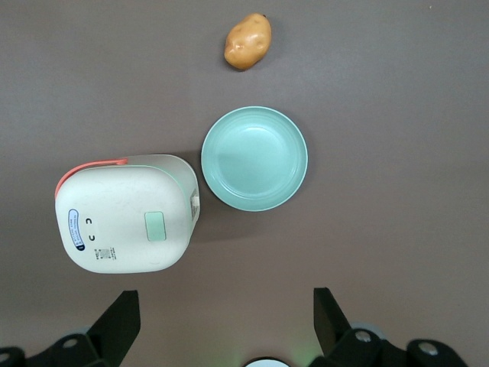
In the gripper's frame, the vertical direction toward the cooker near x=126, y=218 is down.
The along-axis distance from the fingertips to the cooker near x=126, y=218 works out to 25.4 cm.
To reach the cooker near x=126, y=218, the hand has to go left.
